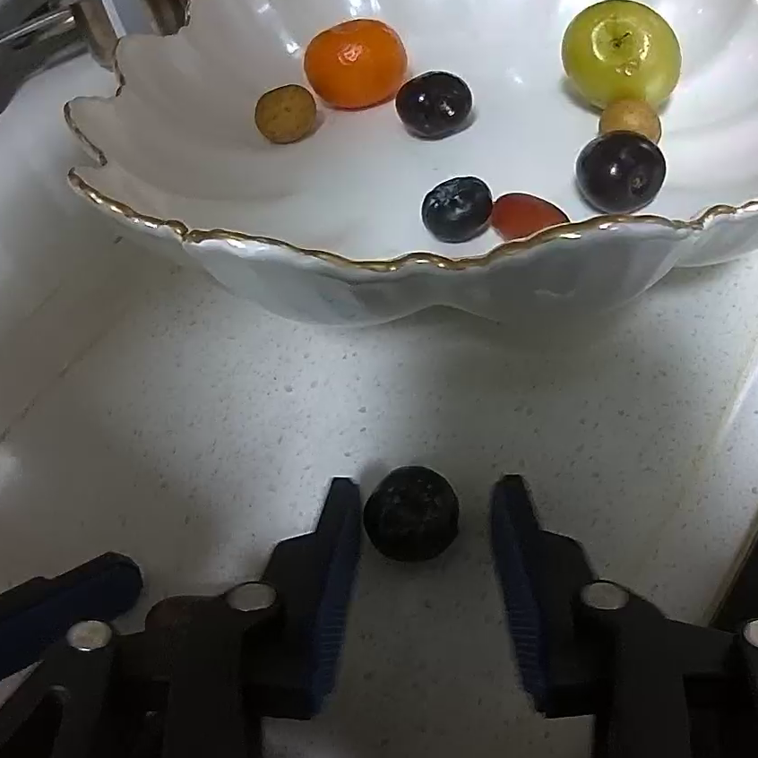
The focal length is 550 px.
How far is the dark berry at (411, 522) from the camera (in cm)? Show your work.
Real span ≈ 2.2 cm
Edge pixels: (411, 466), (411, 563)
Span in the image = 563 - 466 = 97 px
Depth = focal length · real span / span in the image = 550 · 2.2 / 97 = 12.5 cm
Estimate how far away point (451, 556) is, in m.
0.122
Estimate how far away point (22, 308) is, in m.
0.201
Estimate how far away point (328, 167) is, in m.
0.206
